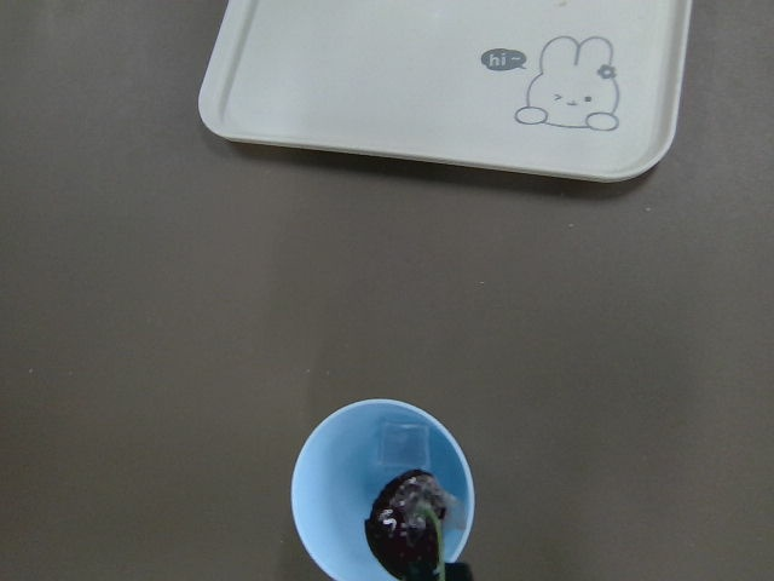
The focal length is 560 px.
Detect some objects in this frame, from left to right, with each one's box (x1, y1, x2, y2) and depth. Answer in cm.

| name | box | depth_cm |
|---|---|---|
| white tray | [200, 0, 692, 180] | 34.1 |
| light blue cup | [291, 399, 474, 581] | 26.7 |

